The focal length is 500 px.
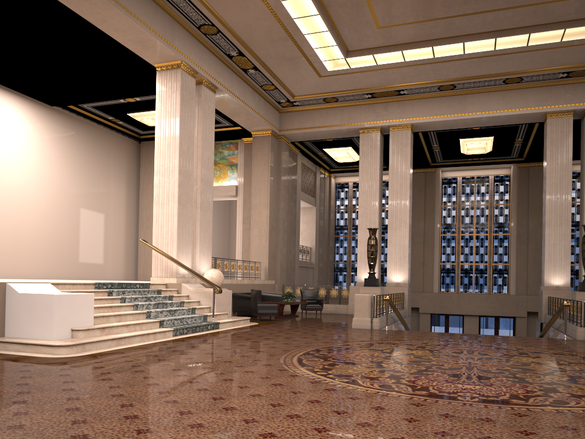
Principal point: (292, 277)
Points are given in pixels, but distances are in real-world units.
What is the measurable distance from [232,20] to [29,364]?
9580 millimetres

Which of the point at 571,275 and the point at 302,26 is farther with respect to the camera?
the point at 571,275

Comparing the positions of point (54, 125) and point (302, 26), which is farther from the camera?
point (54, 125)

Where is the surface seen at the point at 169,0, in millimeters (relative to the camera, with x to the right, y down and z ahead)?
(-2710, -6124, 11133)

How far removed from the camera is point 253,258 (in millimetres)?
17778

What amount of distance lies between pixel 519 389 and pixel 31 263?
14.2 m

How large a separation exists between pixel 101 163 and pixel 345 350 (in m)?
13.4

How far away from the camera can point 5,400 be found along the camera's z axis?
4.31 metres

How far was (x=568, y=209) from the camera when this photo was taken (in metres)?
15.1

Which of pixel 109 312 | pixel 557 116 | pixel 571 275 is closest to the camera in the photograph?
pixel 109 312

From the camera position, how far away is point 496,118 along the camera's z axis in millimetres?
15845

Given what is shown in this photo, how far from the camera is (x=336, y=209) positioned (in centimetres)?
2510

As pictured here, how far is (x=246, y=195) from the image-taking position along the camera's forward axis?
18.7m

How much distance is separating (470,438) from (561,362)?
178 inches

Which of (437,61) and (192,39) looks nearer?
(192,39)

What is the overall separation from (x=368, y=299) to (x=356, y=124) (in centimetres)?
787

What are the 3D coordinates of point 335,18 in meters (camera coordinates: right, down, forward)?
(1.04, -6.24, 12.13)

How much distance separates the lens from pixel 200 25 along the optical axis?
1220cm

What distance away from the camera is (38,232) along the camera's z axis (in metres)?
15.3

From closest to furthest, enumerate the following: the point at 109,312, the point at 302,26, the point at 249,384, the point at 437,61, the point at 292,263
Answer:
the point at 249,384 → the point at 109,312 → the point at 302,26 → the point at 437,61 → the point at 292,263

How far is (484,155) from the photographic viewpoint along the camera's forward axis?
69.3 feet

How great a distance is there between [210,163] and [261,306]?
414cm

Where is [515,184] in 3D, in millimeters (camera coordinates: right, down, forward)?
(9645, -4003, 21817)
